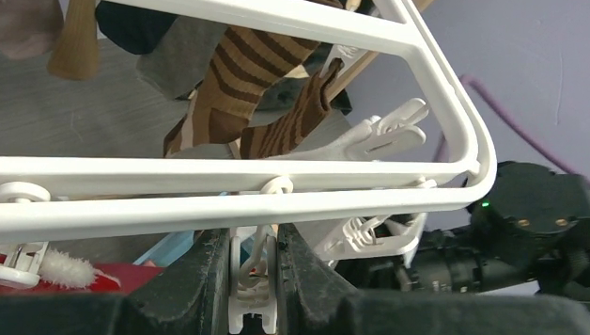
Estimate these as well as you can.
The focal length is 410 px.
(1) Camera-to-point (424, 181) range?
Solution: Roughly 16.8 cm.
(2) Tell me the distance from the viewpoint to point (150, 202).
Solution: Roughly 9.8 cm.
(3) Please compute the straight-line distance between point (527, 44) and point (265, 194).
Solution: Roughly 70.0 cm.
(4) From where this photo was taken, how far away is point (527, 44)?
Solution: Roughly 67.8 cm.
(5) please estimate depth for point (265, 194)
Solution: Roughly 12.2 cm.
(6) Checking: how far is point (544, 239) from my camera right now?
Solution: Roughly 28.0 cm.
